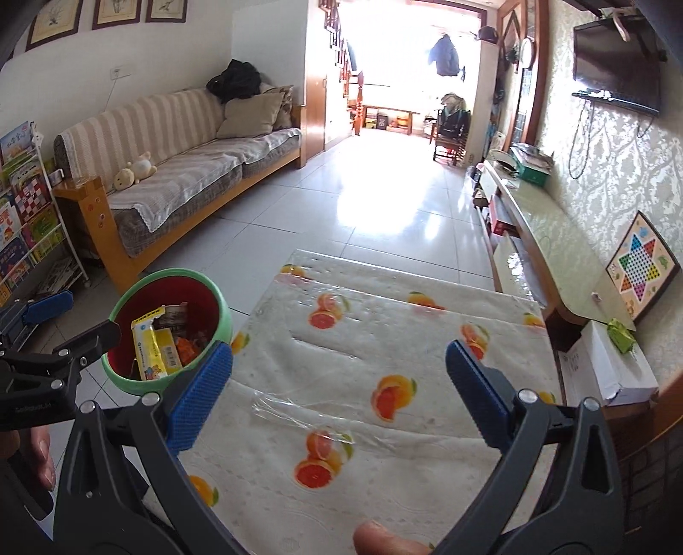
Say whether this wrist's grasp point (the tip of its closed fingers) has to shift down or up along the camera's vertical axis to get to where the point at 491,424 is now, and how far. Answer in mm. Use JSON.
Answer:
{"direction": "down", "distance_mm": 17}

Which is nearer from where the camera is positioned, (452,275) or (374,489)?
(374,489)

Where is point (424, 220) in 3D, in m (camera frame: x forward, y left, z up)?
(1.600, -0.543, 0.301)

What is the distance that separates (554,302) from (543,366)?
0.359 meters

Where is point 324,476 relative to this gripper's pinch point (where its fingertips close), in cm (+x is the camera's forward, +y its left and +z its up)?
(8.8, 1.8, -18.9)

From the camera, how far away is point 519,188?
115.7 centimetres

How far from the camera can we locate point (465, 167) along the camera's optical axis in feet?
8.802

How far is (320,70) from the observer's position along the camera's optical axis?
2.022 metres

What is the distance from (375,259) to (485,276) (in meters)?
0.580

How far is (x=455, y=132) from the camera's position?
2.518 meters

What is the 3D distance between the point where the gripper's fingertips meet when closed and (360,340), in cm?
25.2

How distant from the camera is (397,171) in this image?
7.618ft

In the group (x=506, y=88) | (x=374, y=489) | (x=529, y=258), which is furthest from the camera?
(x=506, y=88)

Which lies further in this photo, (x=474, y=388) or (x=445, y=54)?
(x=445, y=54)

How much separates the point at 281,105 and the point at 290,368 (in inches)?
80.20

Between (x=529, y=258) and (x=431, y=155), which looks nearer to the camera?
(x=529, y=258)

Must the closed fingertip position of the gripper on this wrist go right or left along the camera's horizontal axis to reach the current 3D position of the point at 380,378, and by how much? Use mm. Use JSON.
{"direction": "right", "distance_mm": 53}

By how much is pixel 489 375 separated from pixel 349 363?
27.7 centimetres

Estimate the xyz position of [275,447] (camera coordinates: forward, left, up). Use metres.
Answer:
(0.240, 0.073, -0.204)

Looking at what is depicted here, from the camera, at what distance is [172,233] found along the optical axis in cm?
102.4

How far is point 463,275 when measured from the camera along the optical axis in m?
1.191

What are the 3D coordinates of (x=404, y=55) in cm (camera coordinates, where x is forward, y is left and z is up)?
(297.1, -99.4, 325.9)

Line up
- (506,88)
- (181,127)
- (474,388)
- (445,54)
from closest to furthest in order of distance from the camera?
(474,388), (181,127), (506,88), (445,54)

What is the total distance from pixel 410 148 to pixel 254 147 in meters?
2.368

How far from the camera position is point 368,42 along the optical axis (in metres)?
2.932

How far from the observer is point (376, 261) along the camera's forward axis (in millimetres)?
1234

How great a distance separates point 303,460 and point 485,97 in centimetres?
326.9
